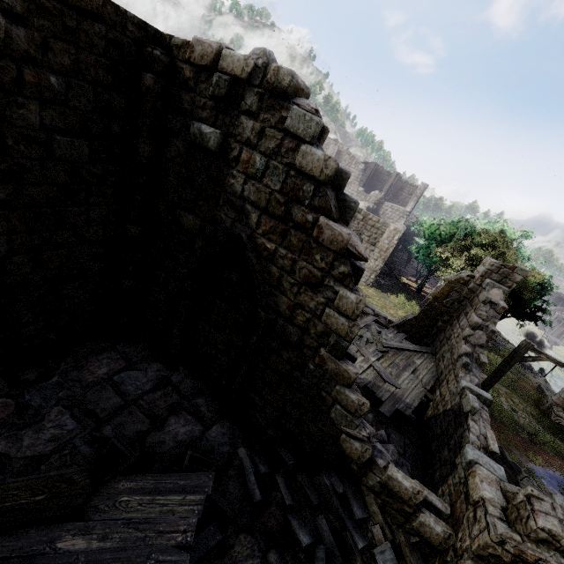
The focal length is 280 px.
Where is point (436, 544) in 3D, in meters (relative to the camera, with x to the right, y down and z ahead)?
(2.75, 4.66, 5.01)

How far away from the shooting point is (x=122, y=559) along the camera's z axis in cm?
367

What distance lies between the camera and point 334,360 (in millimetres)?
5199

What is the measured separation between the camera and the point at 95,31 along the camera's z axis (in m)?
4.25

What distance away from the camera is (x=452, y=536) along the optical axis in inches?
193

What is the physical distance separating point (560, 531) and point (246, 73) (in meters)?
8.43

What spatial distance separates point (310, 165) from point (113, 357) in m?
6.47

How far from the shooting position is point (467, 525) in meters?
4.84

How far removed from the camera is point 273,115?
4.63 m

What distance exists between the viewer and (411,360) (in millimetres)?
11500

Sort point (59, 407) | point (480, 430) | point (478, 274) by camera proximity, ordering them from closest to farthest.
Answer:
point (59, 407)
point (480, 430)
point (478, 274)

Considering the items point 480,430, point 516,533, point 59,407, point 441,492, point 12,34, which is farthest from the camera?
point 480,430

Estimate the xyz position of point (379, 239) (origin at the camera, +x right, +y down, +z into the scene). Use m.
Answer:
(8.67, -3.81, 25.11)

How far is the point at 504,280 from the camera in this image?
11.6m

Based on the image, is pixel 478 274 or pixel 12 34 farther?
pixel 478 274

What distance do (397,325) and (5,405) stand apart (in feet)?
46.1

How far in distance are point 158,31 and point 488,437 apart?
11299 mm

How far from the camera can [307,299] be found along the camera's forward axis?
517 centimetres

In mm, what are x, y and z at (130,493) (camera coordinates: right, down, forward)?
(-2433, 3411, 4539)

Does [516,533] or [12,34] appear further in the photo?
[516,533]

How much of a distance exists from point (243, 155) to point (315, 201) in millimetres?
1568

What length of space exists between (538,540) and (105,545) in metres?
6.24

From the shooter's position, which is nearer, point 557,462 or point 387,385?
point 387,385
